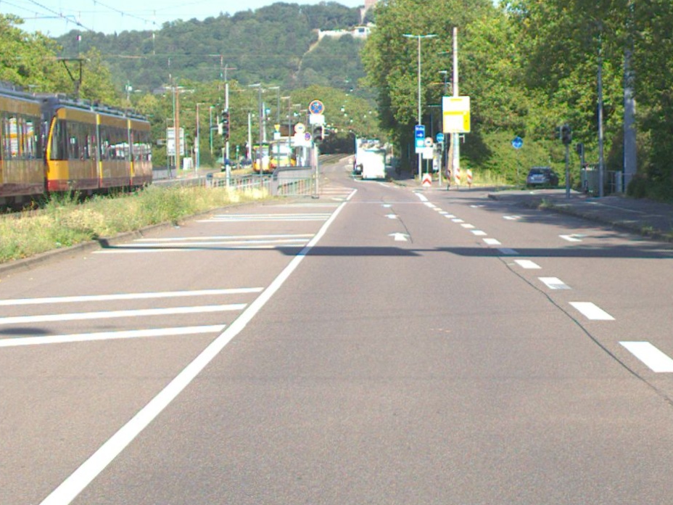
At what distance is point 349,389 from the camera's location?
16531 millimetres

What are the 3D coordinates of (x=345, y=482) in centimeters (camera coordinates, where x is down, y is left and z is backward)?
(107, -4, -1172)

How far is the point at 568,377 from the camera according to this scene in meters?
17.5

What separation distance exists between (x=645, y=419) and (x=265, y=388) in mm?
2996

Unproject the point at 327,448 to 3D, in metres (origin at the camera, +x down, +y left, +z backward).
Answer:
(1.03, 0.05, -13.18)

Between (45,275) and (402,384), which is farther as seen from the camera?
(45,275)

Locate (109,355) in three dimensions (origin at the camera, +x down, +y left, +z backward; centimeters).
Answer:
(79, 174, -1910)

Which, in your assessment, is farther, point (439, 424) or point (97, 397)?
point (97, 397)

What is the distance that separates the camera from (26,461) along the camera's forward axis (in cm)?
1254

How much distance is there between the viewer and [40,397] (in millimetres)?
15832

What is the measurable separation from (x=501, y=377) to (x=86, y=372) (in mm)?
2933

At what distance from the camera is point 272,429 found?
14019 millimetres

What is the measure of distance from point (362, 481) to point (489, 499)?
2.69 feet

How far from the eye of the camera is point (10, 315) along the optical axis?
2357 cm

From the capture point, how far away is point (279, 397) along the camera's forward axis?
52.2 ft

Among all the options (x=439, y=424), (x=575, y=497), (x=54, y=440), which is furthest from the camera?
(x=439, y=424)

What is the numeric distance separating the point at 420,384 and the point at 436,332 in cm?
514

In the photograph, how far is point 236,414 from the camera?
14.8m

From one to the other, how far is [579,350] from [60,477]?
28.9 feet

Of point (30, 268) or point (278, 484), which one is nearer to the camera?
point (278, 484)

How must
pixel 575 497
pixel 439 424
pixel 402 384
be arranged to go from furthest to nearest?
pixel 402 384, pixel 439 424, pixel 575 497

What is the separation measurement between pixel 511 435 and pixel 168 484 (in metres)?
2.69

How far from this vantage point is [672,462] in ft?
41.2
